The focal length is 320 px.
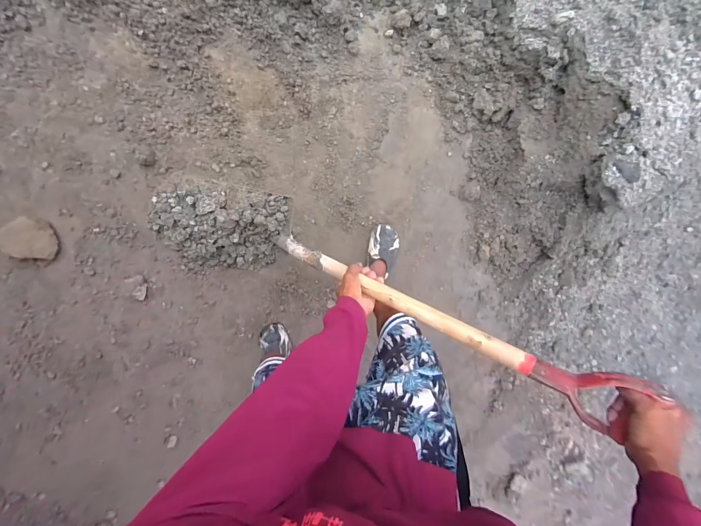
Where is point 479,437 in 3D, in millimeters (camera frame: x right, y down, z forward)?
(588, 786, 1427)

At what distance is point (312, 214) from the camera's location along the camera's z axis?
122.2 cm

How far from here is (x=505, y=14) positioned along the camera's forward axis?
1.013 meters

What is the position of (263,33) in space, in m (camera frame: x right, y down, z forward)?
(-0.301, -0.803, 1.110)

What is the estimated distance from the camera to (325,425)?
0.371 meters

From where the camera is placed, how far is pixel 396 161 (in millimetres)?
1189

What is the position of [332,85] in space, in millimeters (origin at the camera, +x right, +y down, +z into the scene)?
(-62, -650, 1157)

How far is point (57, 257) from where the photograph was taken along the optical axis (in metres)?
1.175

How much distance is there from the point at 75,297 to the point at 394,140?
4.354 ft

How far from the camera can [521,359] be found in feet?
1.705

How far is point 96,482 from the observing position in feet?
4.441

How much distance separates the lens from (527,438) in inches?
57.73

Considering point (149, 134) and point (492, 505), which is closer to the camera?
point (149, 134)

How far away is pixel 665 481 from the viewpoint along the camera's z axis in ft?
1.309

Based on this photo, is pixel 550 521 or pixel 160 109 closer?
pixel 160 109

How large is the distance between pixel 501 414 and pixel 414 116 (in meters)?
1.333

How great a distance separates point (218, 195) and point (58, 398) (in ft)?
3.952

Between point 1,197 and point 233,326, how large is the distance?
3.071ft

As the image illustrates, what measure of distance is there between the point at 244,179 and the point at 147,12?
2.031 ft

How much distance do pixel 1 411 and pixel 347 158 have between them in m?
1.625
